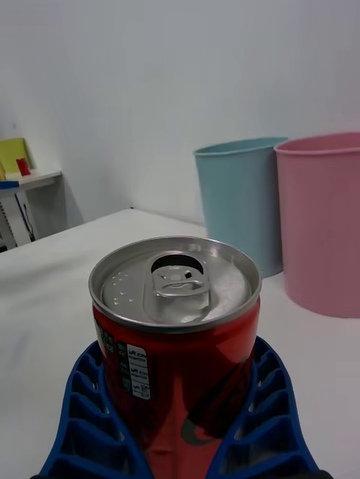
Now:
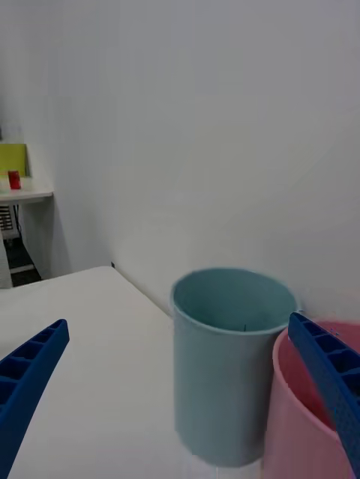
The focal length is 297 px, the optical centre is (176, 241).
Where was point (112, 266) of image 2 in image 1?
[132, 208]
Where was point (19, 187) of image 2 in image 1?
[28, 173]
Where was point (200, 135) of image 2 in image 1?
[191, 50]
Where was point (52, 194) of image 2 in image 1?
[60, 173]
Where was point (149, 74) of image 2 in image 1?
[137, 16]
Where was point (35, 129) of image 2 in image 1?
[32, 117]
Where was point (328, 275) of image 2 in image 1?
[308, 115]
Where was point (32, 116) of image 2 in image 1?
[27, 106]
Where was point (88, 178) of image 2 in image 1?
[94, 139]
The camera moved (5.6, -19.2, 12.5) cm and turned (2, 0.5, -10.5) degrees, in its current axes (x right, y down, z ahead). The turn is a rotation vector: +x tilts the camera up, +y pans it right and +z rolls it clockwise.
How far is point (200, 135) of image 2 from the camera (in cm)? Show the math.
In image 1: (191, 50)
Lens distortion: too large to triangulate
Depth by eye ≈ 51.8 cm
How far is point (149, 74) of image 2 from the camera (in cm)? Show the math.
In image 1: (137, 16)
Lens distortion: too large to triangulate
Depth by eye ≈ 62.0 cm
